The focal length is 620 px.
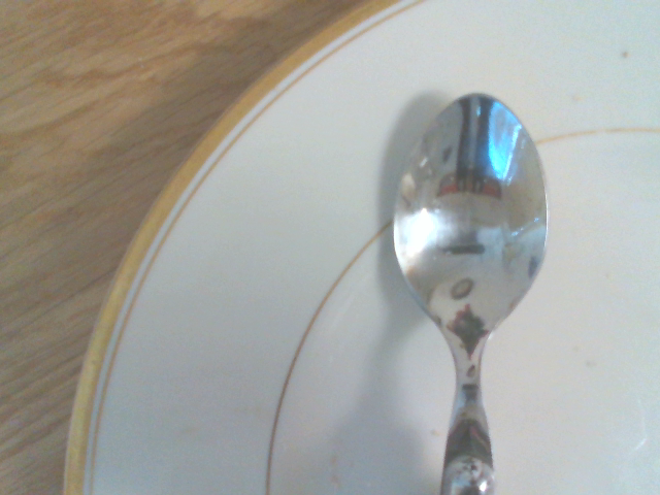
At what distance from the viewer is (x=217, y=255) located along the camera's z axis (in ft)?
0.46

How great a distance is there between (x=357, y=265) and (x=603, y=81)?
69 mm

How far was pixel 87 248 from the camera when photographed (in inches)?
6.37

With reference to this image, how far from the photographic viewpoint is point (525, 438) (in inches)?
6.01

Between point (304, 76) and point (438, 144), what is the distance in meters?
0.03

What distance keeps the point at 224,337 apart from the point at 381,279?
0.04 metres

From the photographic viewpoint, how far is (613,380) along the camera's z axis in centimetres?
15.3

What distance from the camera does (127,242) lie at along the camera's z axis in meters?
0.16

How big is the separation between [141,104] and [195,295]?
56 mm

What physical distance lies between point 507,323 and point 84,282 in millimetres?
107

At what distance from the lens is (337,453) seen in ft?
0.49

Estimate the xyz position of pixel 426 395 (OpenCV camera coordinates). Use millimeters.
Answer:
(23, 38, 153)

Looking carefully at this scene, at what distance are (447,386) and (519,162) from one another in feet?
0.18

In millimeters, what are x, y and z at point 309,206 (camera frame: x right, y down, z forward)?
(-5, -8, 143)

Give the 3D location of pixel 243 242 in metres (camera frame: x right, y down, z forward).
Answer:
(-0.020, 0.000, 0.142)

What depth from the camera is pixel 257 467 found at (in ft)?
0.47

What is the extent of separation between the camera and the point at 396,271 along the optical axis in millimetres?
149

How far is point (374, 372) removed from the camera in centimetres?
15.2
